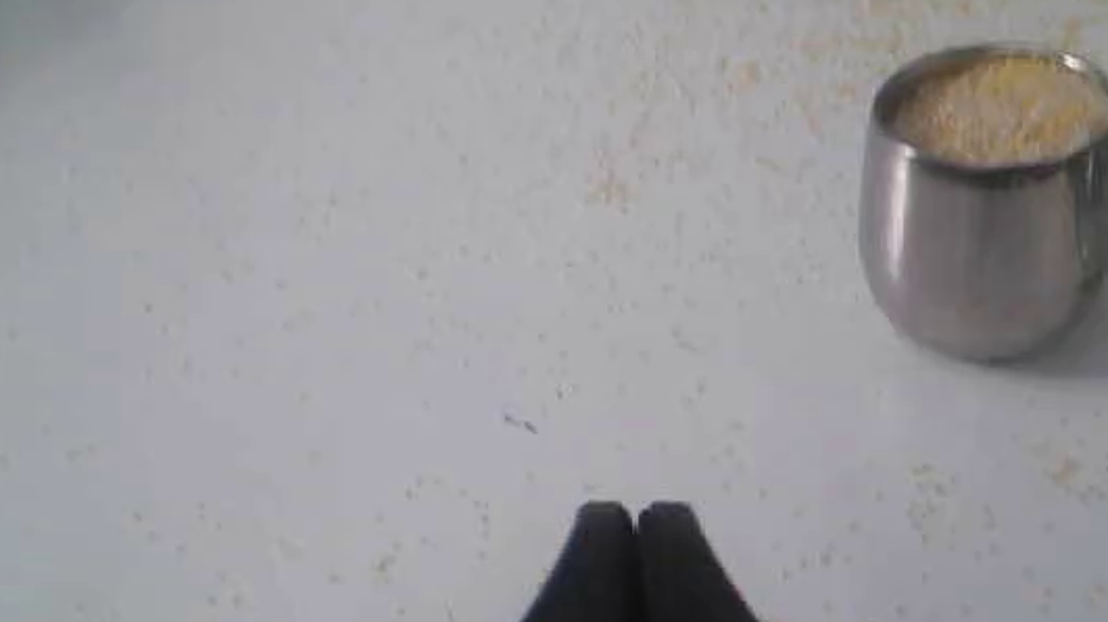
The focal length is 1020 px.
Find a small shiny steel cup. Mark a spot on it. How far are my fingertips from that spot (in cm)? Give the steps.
Where the fingertips would meet: pixel (633, 578), depth: about 12.0 cm
Small shiny steel cup: pixel (985, 257), depth: about 28.6 cm
Forward = object depth - fingertip depth = 28.6 - 12.0 = 16.6 cm
Right of the fingertips: about 10.0 cm
Down from the fingertips: about -4.5 cm
Straight-line distance = sqrt(forward^2 + right^2 + down^2) = sqrt(16.6^2 + 10.0^2 + (-4.5)^2) = 19.9 cm
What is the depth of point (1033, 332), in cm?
30.0
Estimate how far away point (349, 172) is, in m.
0.456
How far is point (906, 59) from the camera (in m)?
0.454
